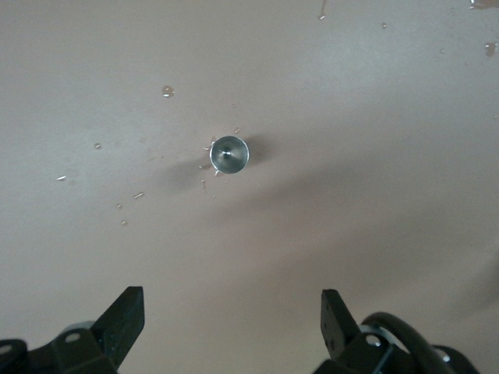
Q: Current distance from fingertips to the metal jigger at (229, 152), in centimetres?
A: 24.2 centimetres
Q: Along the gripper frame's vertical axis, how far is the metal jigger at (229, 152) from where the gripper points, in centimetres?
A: up by 9.1 centimetres
